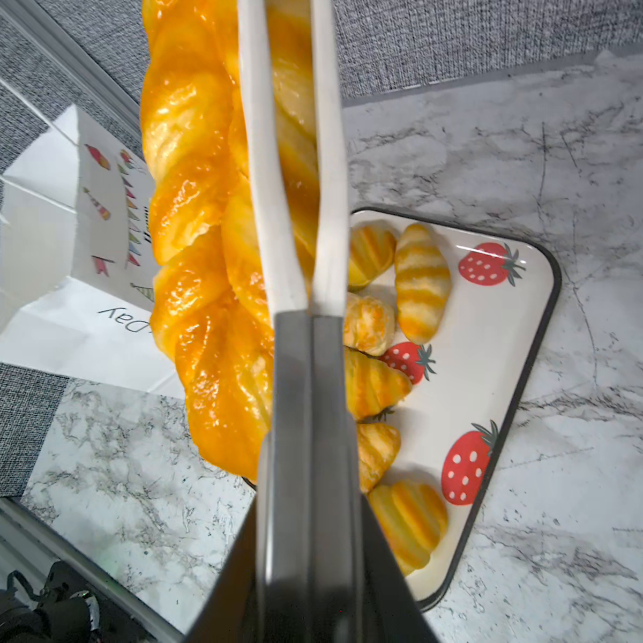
Q1. The croissant at (x=421, y=275): how wide?
A1. roughly 5.8 cm

Q2. How far does the croissant at (x=421, y=275) lie from the point of view of this shot?
A2. roughly 38.8 cm

Q3. What length does the croissant at (x=421, y=275) have?
A3. roughly 13.0 cm

Q4. i need the depth for the strawberry-print tray at (x=468, y=371)
A4. roughly 37.1 cm

